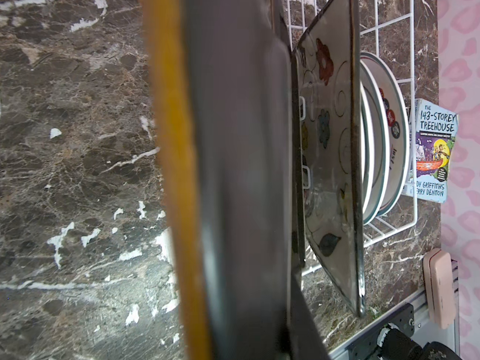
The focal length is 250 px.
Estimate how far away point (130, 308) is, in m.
0.295
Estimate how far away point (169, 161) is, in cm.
6.0
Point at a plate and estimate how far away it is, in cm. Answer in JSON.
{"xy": [388, 87], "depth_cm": 24.5}
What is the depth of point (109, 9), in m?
0.274
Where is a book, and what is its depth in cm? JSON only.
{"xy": [438, 121], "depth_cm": 55.4}
